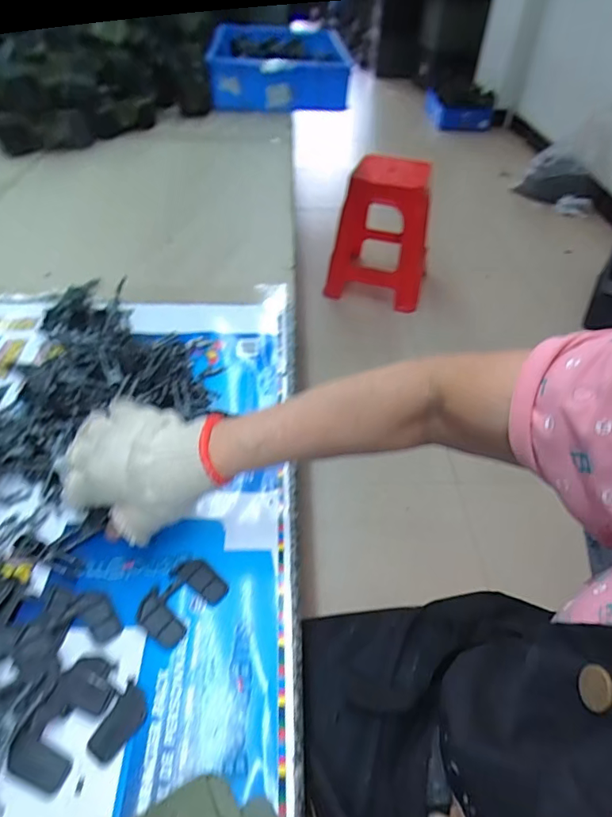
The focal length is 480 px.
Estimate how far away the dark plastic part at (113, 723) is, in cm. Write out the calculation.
Endpoints: (142, 691), (94, 757)
Actual span ≈ 5.6 cm
Apparent span = √((142 − 94)² + (757 − 691)²) = 82 px
Depth = focal length × actual span / apparent span = 480 × 5.6 / 82 = 32.8 cm
